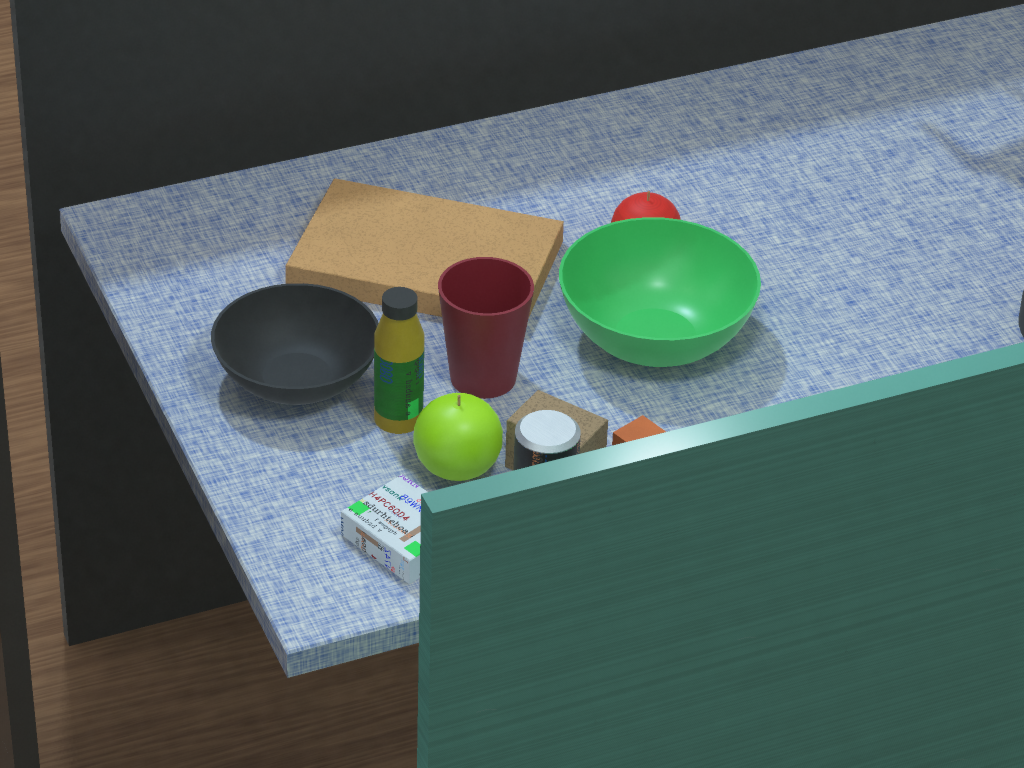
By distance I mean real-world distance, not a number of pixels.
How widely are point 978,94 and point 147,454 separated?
93.8 cm

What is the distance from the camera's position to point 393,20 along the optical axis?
3047mm

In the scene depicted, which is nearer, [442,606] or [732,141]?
[442,606]

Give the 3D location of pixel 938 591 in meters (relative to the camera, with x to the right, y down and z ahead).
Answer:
(0.306, 0.149, 2.230)

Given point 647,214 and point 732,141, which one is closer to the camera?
point 647,214

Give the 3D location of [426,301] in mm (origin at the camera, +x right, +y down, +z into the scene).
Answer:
(-78, -75, 2817)

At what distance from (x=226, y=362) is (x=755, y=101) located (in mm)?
682

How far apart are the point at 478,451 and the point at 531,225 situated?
353 millimetres

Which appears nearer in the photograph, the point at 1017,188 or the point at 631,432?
the point at 631,432

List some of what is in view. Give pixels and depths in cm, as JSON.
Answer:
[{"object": "bowl", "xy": [295, 342], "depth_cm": 277.9}, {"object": "box", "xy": [388, 526], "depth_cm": 256.2}]

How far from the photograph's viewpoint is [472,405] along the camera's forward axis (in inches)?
103.19

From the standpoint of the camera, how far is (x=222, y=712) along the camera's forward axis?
3317mm

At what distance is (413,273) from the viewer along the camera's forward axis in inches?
111.50

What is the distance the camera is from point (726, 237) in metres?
2.82

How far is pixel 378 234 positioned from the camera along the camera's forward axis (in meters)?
2.88

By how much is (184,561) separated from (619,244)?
30.53 inches

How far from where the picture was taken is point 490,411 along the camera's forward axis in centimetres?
262.8

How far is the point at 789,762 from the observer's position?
228.3cm
